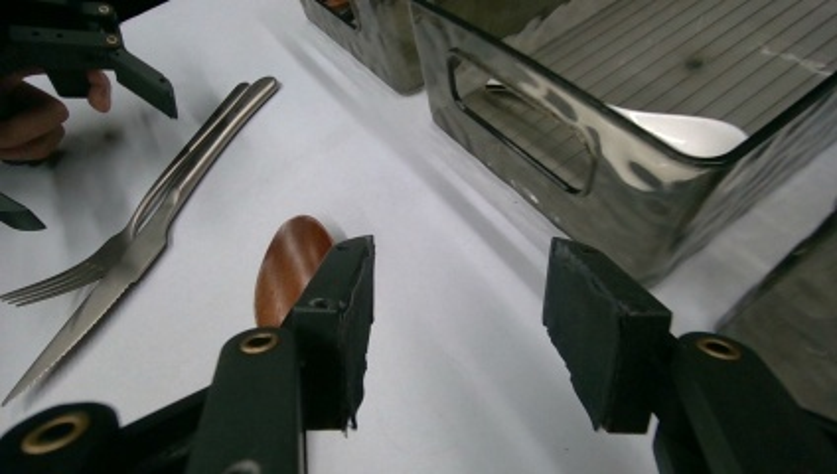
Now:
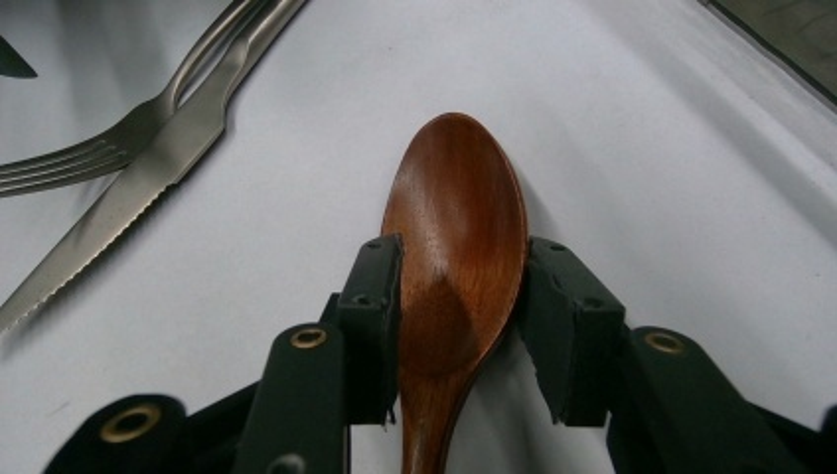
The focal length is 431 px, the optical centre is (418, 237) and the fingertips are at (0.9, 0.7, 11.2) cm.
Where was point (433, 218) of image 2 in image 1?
[284, 293]
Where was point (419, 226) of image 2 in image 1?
[275, 300]
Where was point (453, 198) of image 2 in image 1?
[303, 276]
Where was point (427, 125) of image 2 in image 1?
[283, 224]
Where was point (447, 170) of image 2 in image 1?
[298, 255]
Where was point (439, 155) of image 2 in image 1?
[293, 244]
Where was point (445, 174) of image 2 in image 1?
[296, 258]
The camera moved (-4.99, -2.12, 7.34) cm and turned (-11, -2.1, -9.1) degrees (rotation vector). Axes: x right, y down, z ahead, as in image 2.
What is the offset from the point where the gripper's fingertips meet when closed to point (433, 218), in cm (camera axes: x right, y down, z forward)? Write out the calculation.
In image 1: (284, 293)
Lens distortion: small
With the camera's turn undone = (284, 293) rotated by (11, 2.1, 9.1) degrees = (301, 190)
Disparity in x = 301 − 433 = -132 px
Pixels from centre = 301 − 418 = -117 px
Depth = (focal length × move right − pixels from centre × move ahead) / disparity = (431 × (-4.99) − (-117) × 7.34) / (-132) = (-2150.69 − (-858.78)) / (-132) = -1291.91 / (-132) = 9.8 cm
Right of the camera = (x − centre x) × depth / focal length = (433 − 418) × 9.8 / 431 = 0.3 cm
Down from the camera = (y − centre y) × depth / focal length = (218 − 237) × 9.8 / 431 = -0.4 cm
Offset = (right, down, depth) − fingertips = (0.3, -0.4, 9.8) − (0.9, 0.7, 11.2) = (-0.6, -1.1, -1.4) cm
Would the fingertips close on that exact spot? maybe
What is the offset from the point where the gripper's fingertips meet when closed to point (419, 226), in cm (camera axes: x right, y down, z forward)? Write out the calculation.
In image 1: (275, 300)
Lens distortion: small
With the camera's turn undone = (275, 300) rotated by (11, 2.1, 9.1) degrees = (291, 195)
Disparity in x = 291 − 419 = -128 px
Pixels from centre = 291 − 418 = -127 px
Depth = (focal length × move right − pixels from centre × move ahead) / disparity = (431 × (-4.99) − (-127) × 7.34) / (-128) = (-2150.69 − (-932.18)) / (-128) = -1218.51 / (-128) = 9.5 cm
Right of the camera = (x − centre x) × depth / focal length = (419 − 418) × 9.5 / 431 = 0.0 cm
Down from the camera = (y − centre y) × depth / focal length = (226 − 237) × 9.5 / 431 = -0.2 cm
Offset = (right, down, depth) − fingertips = (0.0, -0.2, 9.5) − (0.9, 0.7, 11.2) = (-0.9, -0.9, -1.7) cm
Would the fingertips close on that exact spot? maybe
